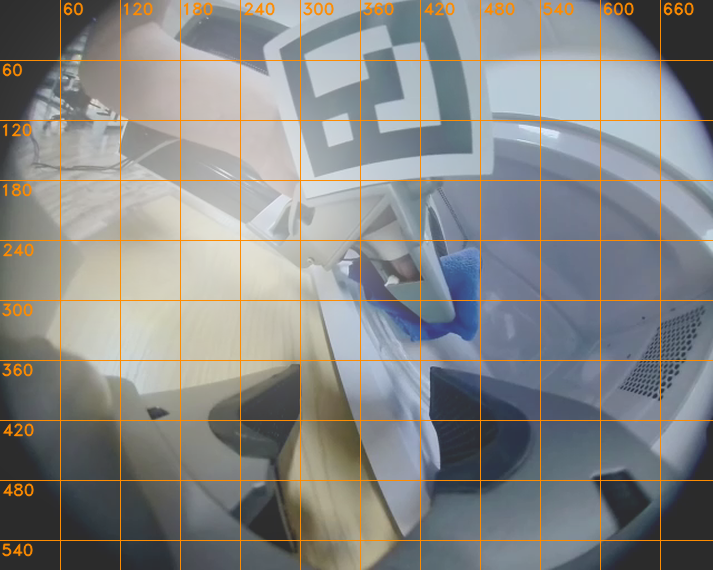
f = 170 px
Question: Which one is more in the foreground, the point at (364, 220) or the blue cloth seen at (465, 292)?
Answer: The point at (364, 220)

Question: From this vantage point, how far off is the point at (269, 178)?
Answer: 3.5 in

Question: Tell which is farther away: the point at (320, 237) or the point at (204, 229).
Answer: The point at (204, 229)

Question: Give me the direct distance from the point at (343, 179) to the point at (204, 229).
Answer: 7.3 in

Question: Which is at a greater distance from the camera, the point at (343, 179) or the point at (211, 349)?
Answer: The point at (211, 349)

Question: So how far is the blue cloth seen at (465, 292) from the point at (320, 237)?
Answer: 4.8 in

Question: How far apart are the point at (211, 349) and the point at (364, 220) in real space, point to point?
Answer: 4.9 in

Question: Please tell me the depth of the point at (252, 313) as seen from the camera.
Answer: 5.0 in

